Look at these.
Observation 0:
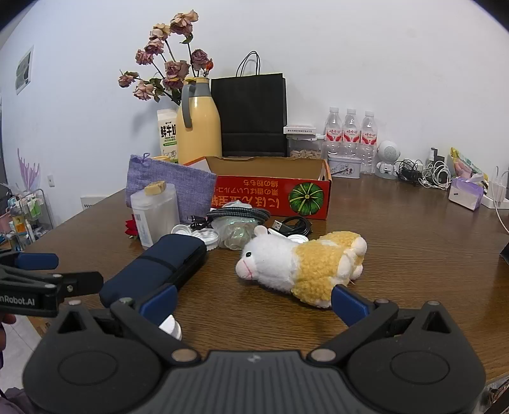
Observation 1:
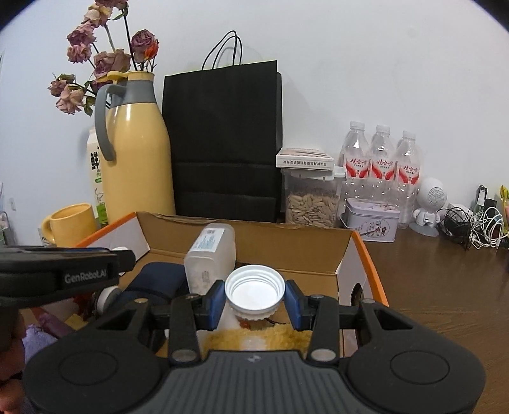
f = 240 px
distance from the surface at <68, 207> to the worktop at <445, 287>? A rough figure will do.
69 cm
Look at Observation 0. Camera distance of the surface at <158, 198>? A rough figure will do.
29 cm
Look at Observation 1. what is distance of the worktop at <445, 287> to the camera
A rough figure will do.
27 cm
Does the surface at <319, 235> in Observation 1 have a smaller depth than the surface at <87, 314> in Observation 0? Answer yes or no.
no
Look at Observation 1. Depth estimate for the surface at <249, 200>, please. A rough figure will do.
45 cm
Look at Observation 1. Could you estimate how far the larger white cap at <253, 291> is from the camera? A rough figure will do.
14 cm
